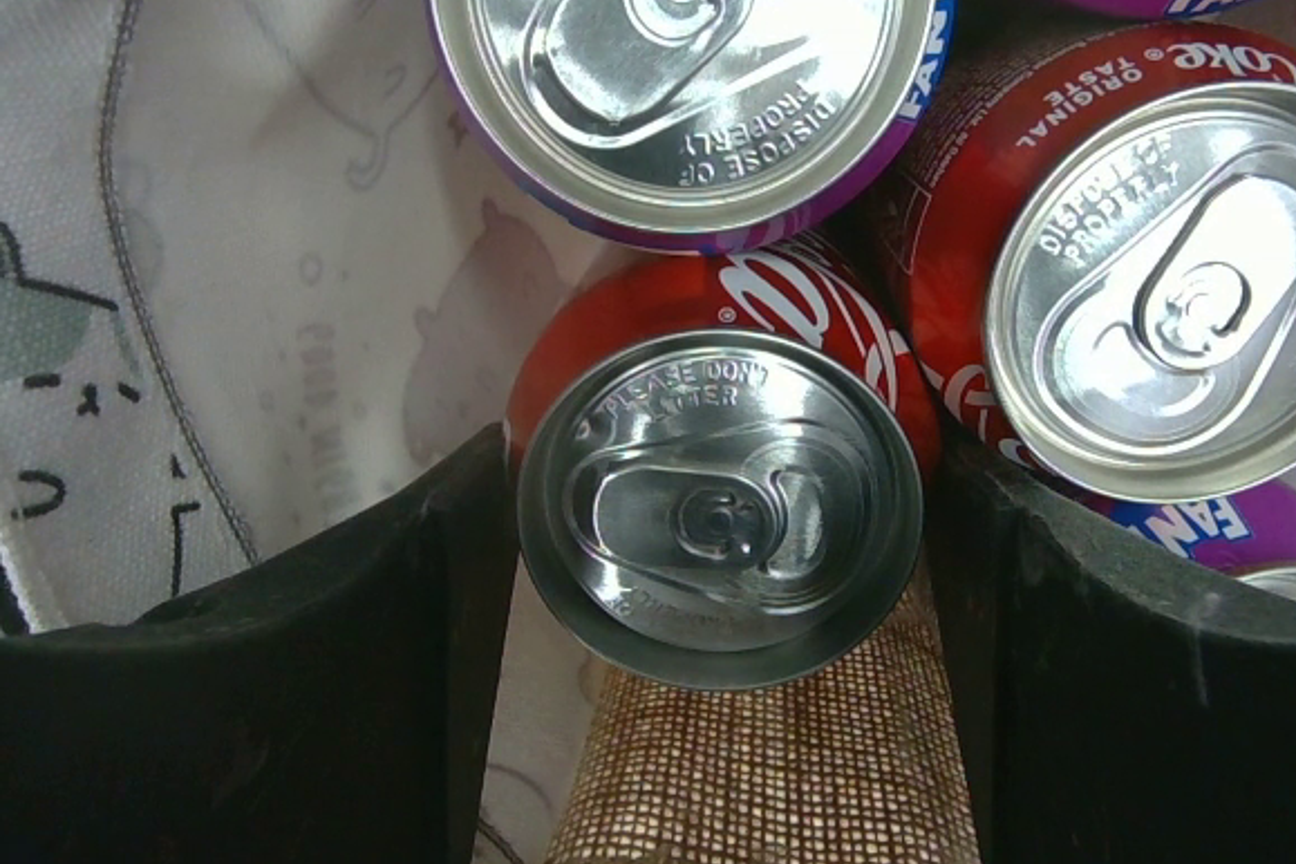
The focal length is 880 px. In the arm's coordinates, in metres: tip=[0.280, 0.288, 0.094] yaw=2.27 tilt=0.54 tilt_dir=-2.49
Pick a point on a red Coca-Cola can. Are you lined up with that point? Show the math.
Red Coca-Cola can: at (724, 424)
Where the gripper would land: (724, 438)
Offset right in the image ~ 0.000 m
Offset up in the image ~ 0.020 m
Image right, in the arm's axes = (cos(yaw), sin(yaw)) = (cos(2.27), sin(2.27)) = (-0.644, 0.765)
Image up, in the arm's axes = (-sin(yaw), cos(yaw)) = (-0.765, -0.644)
Move = offset right * image right + offset up * image up = 0.000 * (-0.644, 0.765) + 0.020 * (-0.765, -0.644) = (-0.015, -0.013) m
Target = tip + move = (0.280, 0.288) + (-0.015, -0.013) = (0.265, 0.275) m
Distance to move = sqrt((-0.015)**2 + (-0.013)**2) = 0.01985 m
Lined up (within 0.02 m)? 0.01985 < 0.02, so yes
